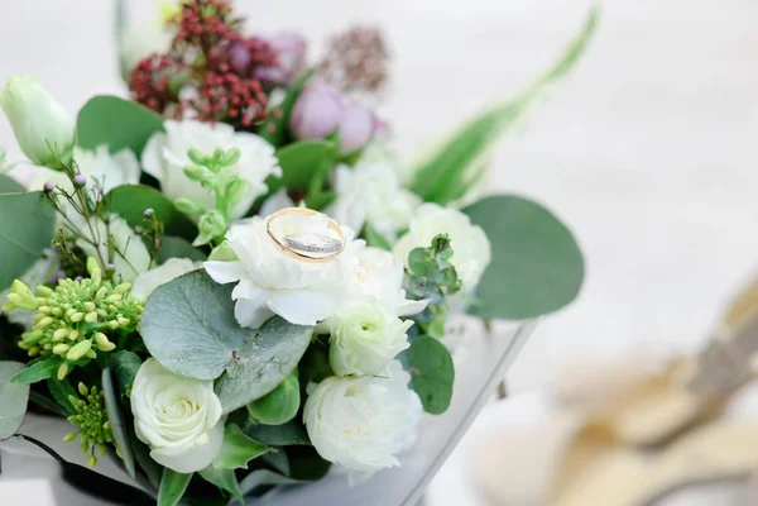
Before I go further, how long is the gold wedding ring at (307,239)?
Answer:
21 millimeters.
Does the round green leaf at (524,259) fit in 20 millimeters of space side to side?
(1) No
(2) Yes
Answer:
1
